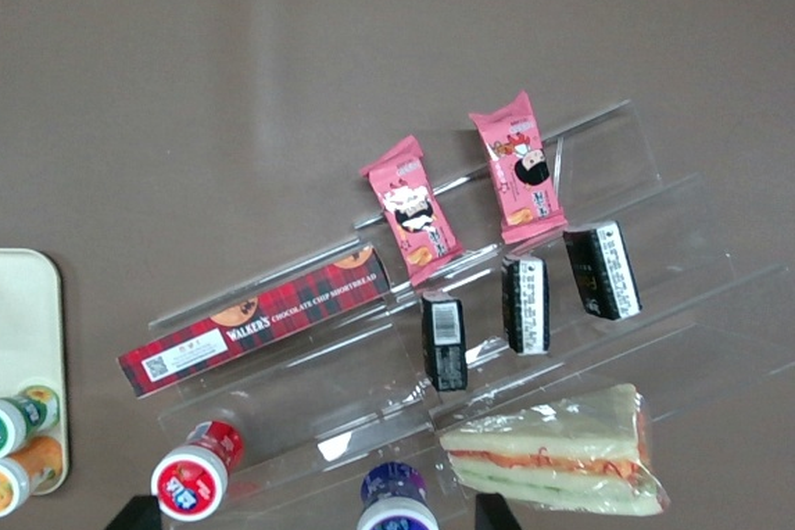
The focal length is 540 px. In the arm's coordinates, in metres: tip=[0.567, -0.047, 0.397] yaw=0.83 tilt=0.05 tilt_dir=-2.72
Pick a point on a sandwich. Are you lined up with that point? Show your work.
Sandwich: at (570, 452)
Going straight down, the gripper lands at: (366, 325)
Error right in the image ~ 0.133 m
Error up in the image ~ -0.056 m
Image right, in the arm's axes = (cos(yaw), sin(yaw)) = (cos(0.83), sin(0.83)) = (0.675, 0.738)
Image up, in the arm's axes = (-sin(yaw), cos(yaw)) = (-0.738, 0.675)
Move = error right * image right + error up * image up = 0.133 * (0.675, 0.738) + (-0.056) * (-0.738, 0.675) = (0.131, 0.060) m
New position = tip + move = (0.567, -0.047) + (0.131, 0.060) = (0.698, 0.013) m
Distance to move = sqrt(0.131**2 + 0.060**2) = 0.144 m
Lined up (within 0.02 m)? 0.144 >= 0.02, so no
